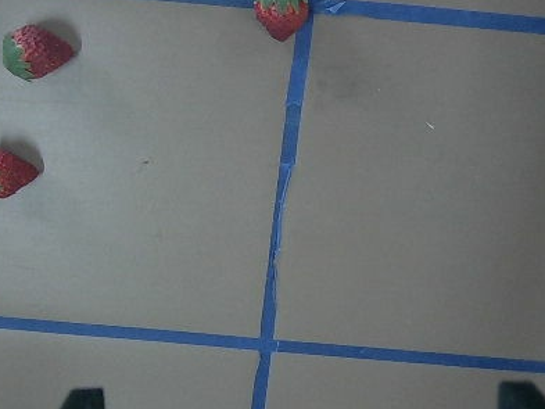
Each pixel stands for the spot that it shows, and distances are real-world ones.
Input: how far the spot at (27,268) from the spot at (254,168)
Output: 0.172 m.
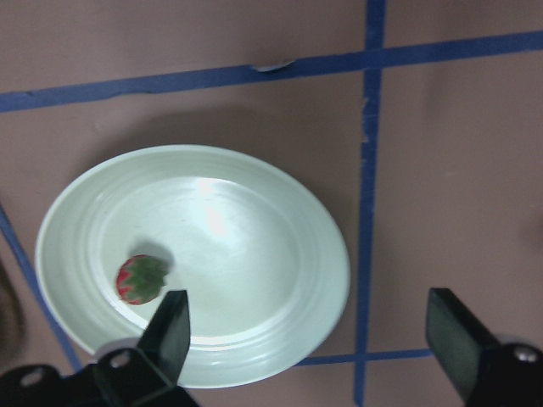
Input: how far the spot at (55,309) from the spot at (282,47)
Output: 0.220 m.
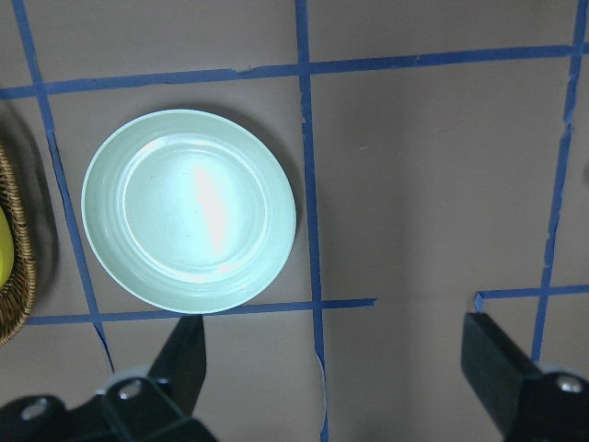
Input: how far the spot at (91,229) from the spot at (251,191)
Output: 0.154 m.
